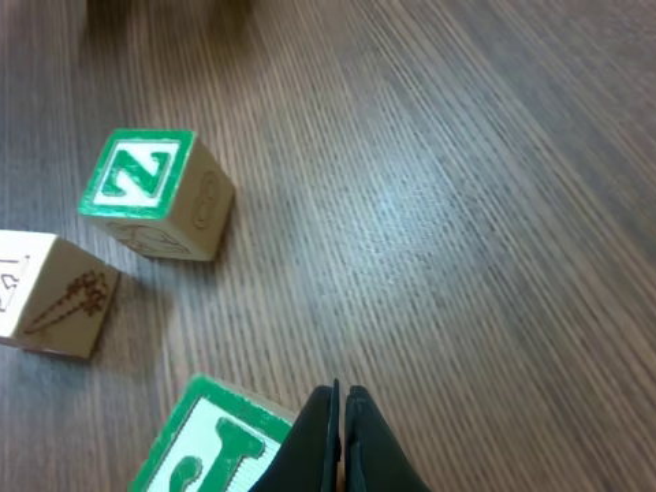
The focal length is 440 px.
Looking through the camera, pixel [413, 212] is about 5.5 in away.
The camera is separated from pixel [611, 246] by 4.8 in.
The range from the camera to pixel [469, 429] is 4.4 in.
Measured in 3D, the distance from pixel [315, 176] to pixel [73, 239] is 3.6 in.
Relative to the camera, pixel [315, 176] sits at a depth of 6.0 in.
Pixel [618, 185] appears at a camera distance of 5.1 in.
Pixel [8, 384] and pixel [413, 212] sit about 5.6 in from each other.
